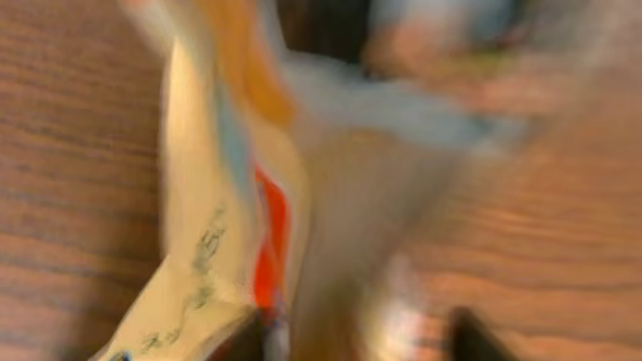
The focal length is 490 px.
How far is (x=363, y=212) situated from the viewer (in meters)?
0.236

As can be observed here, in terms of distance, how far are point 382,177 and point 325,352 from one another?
0.086 m

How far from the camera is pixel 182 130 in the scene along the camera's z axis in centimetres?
21.3

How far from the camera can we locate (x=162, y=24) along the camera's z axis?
216mm

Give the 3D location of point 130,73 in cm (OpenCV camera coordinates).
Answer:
(-7.9, -4.5, 20.8)

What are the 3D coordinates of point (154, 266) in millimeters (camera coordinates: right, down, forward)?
(-66, 34, 202)

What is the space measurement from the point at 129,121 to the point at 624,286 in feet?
1.017

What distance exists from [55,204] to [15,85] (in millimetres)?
48

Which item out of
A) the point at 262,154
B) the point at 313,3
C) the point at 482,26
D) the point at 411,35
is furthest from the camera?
the point at 482,26

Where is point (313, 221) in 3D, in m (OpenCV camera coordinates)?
(-0.003, 0.018, 0.225)

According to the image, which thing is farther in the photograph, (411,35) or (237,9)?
(411,35)

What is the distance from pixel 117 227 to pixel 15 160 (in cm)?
4.3

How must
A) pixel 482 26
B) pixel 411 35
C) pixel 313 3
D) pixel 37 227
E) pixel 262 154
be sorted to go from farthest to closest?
1. pixel 482 26
2. pixel 411 35
3. pixel 313 3
4. pixel 262 154
5. pixel 37 227

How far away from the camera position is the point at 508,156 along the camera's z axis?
285 mm

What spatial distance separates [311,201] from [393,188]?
4.5 cm

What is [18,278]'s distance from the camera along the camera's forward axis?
0.185 meters

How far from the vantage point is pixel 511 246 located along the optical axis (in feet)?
0.907

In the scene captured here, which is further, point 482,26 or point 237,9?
point 482,26

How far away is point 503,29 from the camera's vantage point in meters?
0.297

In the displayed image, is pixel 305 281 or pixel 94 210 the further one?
pixel 305 281

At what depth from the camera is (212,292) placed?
19.9 centimetres

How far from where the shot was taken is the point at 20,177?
0.619ft

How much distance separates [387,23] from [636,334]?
0.255m
